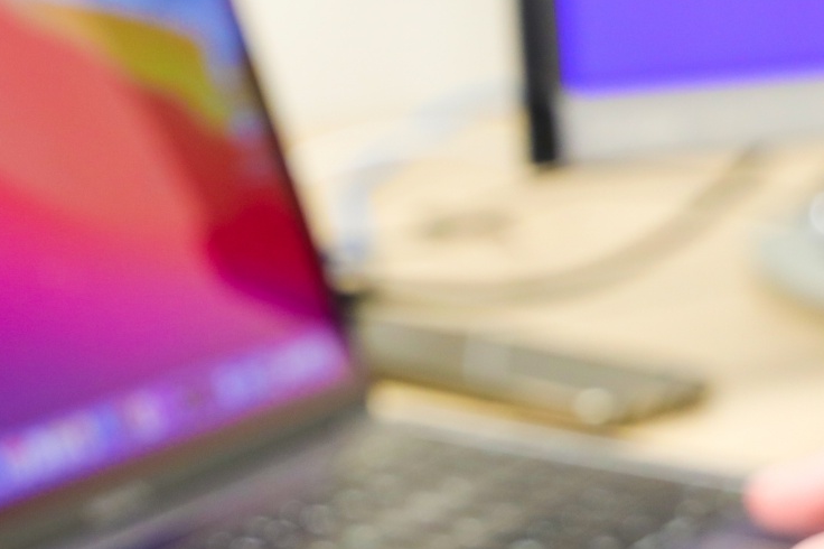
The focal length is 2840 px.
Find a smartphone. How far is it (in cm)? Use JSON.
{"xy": [523, 373], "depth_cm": 96.1}
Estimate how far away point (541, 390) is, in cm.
94.8
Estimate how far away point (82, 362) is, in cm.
81.0
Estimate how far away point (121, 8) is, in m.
0.866
